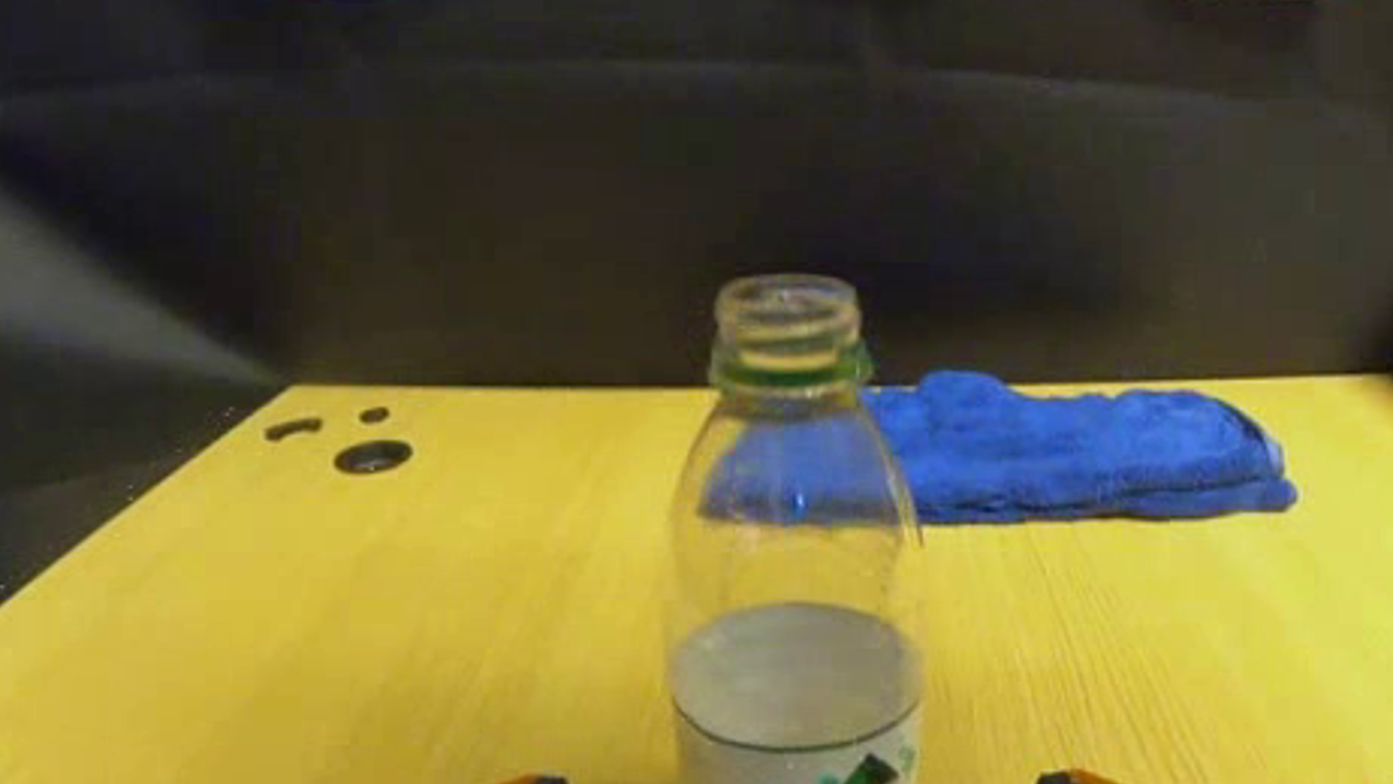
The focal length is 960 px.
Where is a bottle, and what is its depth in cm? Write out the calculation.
Position in the image: (791, 655)
Opposite edges: (667, 628), (906, 628)
Apparent size = 906 - 667 = 239 px
True size ≈ 5.0 cm
Distance = focal length × true size / apparent size = 960 × 5.0 / 239 = 20.1 cm
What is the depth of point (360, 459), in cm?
59.2
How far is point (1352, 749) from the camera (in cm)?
30.5
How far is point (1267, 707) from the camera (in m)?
0.339
